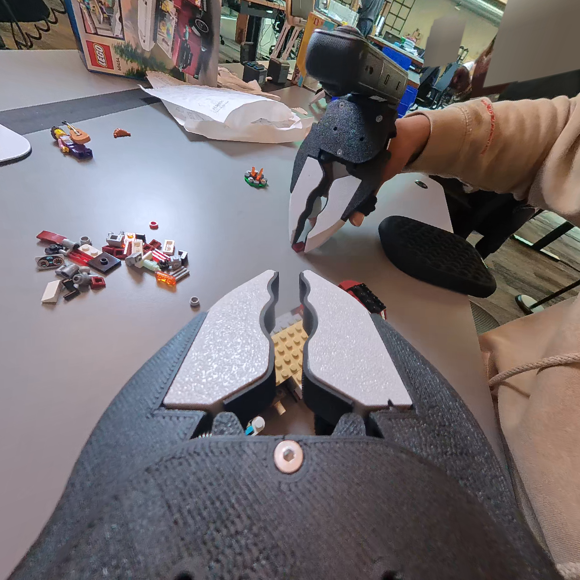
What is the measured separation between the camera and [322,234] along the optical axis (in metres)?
0.262

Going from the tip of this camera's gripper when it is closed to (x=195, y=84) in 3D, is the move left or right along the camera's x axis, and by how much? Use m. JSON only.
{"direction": "left", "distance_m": 0.188}

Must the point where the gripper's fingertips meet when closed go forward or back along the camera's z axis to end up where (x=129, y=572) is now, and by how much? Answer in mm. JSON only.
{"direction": "back", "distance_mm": 108}

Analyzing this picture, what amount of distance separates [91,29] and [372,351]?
0.598 metres

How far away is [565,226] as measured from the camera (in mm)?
2434

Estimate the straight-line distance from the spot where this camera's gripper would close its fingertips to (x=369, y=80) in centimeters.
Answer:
15.2

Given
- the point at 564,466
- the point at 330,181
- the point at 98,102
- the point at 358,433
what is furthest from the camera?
the point at 98,102

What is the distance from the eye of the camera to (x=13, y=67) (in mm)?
335

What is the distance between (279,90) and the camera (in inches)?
32.13

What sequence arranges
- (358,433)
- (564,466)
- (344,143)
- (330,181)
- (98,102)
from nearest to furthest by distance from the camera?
(358,433) < (564,466) < (344,143) < (330,181) < (98,102)

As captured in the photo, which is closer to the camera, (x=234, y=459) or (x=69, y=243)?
(x=234, y=459)

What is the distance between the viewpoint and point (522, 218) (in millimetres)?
796

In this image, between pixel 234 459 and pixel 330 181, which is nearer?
pixel 234 459

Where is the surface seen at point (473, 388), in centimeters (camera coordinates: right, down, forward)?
(18.3, 9.9, 24.3)

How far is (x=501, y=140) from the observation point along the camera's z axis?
0.281 meters

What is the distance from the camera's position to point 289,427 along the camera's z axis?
170 mm

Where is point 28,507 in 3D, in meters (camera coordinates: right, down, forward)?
(-0.122, 0.102, 0.114)

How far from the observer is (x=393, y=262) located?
1.084 feet

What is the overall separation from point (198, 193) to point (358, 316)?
10.81 inches

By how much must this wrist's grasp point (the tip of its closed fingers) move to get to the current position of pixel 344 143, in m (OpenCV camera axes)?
(0.053, -0.134, 0.092)

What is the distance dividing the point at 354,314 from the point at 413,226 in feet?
1.132

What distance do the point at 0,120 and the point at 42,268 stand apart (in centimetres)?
22.9

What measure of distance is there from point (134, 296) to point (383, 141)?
251 mm

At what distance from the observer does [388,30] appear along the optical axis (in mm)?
4780

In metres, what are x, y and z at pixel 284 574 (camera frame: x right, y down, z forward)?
(-0.001, 0.043, 0.037)

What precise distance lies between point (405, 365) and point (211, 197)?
0.293 m

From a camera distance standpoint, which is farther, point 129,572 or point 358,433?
point 358,433
